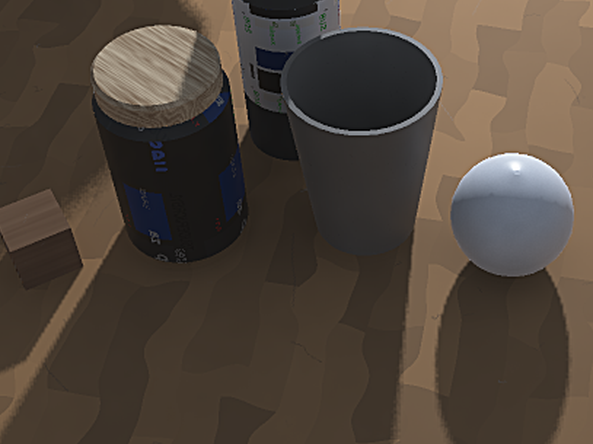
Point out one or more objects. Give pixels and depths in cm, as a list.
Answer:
- block (38,239): 60.1 cm
- jar (171,141): 54.9 cm
- cup (363,165): 55.2 cm
- ball (512,214): 55.7 cm

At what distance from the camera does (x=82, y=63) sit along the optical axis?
29.39 inches

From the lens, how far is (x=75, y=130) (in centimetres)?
70.4

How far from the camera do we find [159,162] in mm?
559

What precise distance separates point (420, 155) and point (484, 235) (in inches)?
2.10

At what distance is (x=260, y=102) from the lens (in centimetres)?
64.7

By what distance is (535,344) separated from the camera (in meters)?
0.574

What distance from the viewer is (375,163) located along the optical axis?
55.2 cm

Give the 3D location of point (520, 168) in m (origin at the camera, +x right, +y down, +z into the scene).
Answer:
(0.117, -0.028, 0.567)

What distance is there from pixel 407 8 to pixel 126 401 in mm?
351

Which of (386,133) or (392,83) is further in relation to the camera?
(392,83)

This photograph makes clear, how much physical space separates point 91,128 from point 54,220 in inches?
4.37

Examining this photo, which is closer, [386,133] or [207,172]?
[386,133]

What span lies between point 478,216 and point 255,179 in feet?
0.516

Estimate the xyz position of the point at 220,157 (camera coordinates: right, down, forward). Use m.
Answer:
(-0.039, -0.033, 0.576)

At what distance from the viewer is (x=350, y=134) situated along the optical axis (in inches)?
21.00

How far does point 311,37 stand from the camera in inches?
23.83
